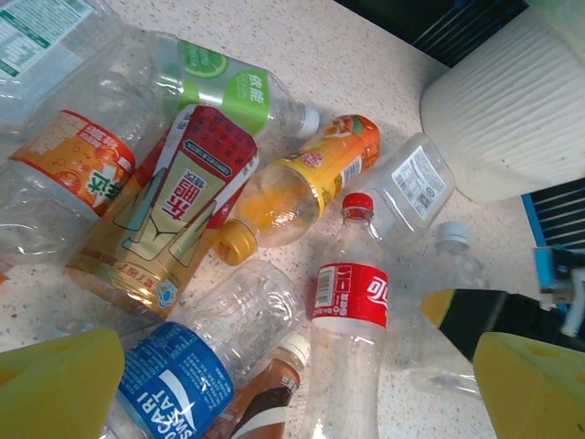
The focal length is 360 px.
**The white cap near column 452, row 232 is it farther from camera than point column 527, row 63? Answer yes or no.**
yes

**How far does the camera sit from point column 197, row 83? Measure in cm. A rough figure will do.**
26cm

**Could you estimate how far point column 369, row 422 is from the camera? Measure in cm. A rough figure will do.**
26cm

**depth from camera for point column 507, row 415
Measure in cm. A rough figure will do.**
8cm

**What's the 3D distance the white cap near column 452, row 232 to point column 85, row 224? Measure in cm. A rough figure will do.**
43cm

